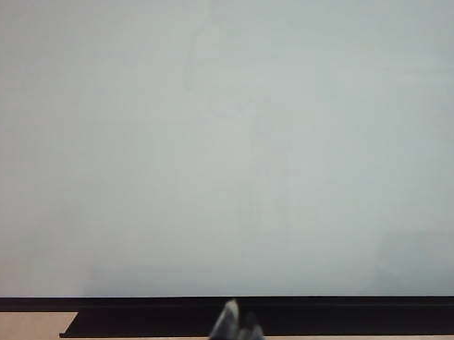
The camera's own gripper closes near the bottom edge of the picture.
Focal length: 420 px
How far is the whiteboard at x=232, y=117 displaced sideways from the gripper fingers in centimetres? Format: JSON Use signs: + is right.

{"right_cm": -3.1}

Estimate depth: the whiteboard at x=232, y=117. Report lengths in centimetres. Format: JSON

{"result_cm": 34.5}

